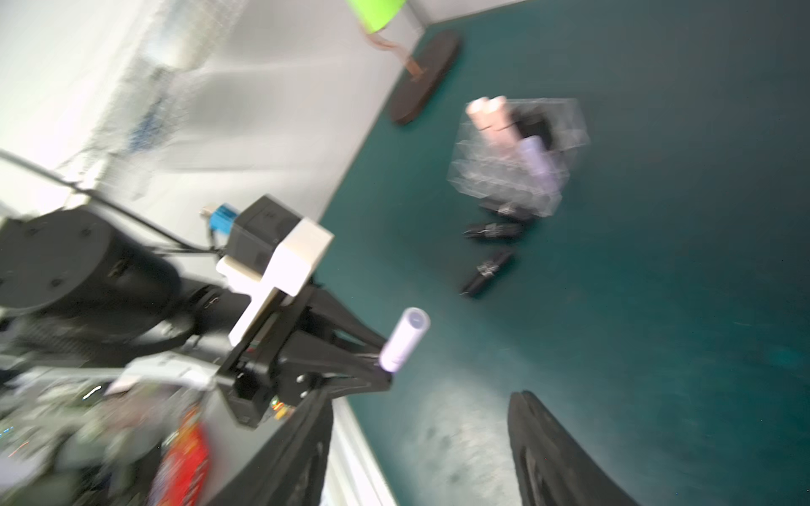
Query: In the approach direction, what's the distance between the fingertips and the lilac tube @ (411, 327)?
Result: approx. 8.1cm
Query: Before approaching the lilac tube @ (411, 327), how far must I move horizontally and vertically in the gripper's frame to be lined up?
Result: left: 0.2cm and down: 3.9cm
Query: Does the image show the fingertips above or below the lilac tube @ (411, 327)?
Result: below
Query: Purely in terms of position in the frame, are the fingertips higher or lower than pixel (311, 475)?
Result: higher
